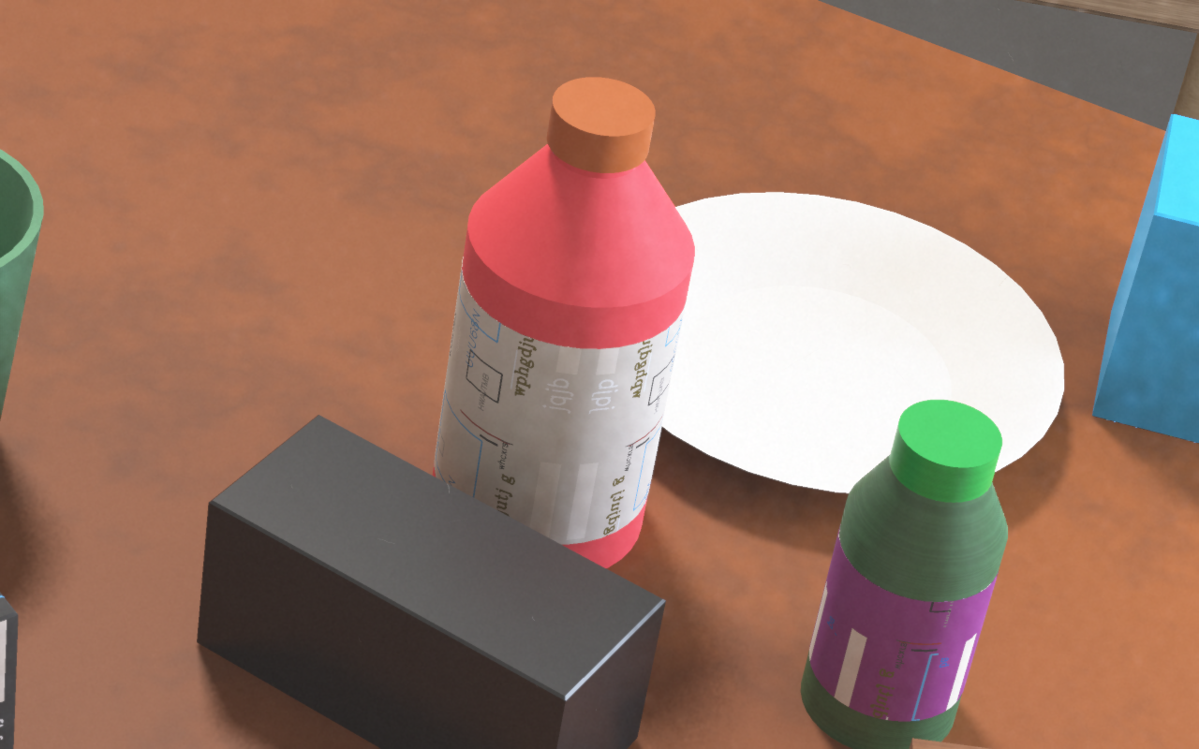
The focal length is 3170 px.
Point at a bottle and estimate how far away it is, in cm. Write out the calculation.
Location: (909, 583)
Edges: (832, 556), (990, 597)
Size in pixels = sqrt((990 - 832)^2 + (597 - 556)^2) = 163 px
Real size ≈ 4.7 cm
Depth = focal length * real size / size in pixels = 3170 * 4.7 / 163 = 91.4 cm
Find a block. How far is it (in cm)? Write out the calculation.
Location: (418, 607)
Edges: (208, 505), (637, 735)
Size in pixels = sqrt((637 - 208)^2 + (735 - 505)^2) = 487 px
Real size ≈ 14.2 cm
Depth = focal length * real size / size in pixels = 3170 * 14.2 / 487 = 92.4 cm
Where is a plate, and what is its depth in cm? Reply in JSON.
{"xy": [846, 337], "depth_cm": 109.4}
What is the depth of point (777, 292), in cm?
110.9
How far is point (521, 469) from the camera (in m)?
0.955
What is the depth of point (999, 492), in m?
1.046
